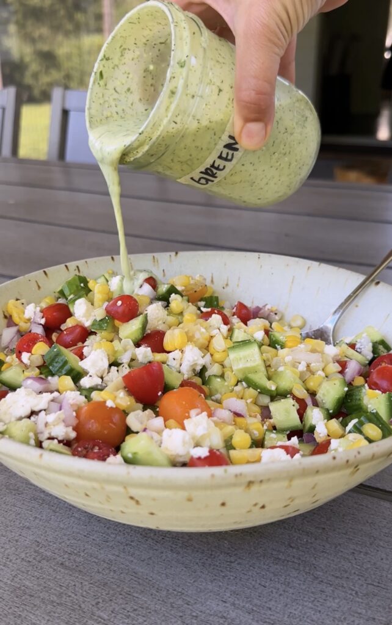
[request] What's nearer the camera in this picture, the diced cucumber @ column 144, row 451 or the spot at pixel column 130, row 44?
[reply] The diced cucumber @ column 144, row 451 is closer to the camera.
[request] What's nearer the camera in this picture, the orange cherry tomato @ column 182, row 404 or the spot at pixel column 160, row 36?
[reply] The orange cherry tomato @ column 182, row 404 is closer to the camera.
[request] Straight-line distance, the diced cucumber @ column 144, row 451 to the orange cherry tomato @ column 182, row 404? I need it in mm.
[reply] 60 millimeters
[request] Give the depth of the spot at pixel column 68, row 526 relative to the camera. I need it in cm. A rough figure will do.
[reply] The depth is 47 centimeters.
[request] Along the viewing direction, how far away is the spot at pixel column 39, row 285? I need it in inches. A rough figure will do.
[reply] Approximately 24 inches.
